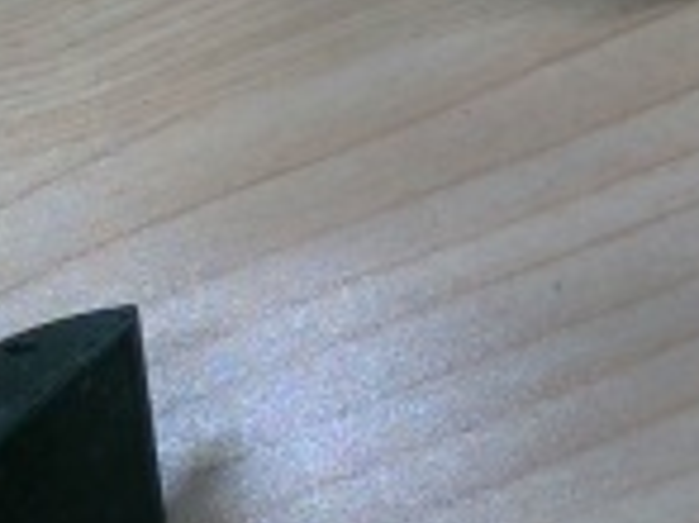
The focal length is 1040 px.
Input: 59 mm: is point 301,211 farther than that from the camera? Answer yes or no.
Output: yes
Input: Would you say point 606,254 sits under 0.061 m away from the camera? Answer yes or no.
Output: no
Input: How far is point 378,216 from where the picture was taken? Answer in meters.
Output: It's 0.119 m away.
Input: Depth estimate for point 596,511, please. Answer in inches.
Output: I'd estimate 4.1 in.
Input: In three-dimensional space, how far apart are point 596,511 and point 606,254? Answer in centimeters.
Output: Roughly 2.9 cm in a straight line.
